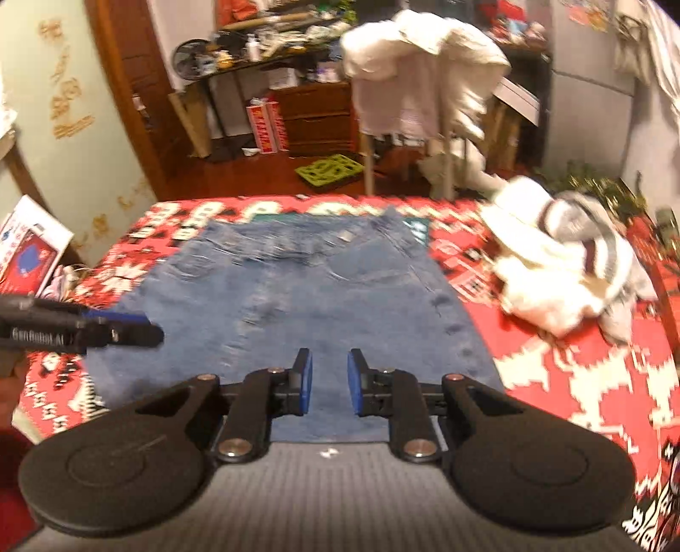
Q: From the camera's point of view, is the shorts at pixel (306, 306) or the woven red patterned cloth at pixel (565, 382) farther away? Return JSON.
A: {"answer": "shorts"}
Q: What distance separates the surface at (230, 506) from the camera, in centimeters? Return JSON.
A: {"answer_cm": 3.7}
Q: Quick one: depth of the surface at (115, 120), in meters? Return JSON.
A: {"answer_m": 1.329}
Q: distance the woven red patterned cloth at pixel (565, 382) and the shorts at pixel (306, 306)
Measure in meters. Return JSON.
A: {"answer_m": 0.289}
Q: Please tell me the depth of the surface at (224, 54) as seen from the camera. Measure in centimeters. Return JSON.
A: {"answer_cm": 165.7}
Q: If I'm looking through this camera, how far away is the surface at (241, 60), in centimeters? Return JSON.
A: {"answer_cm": 165.0}
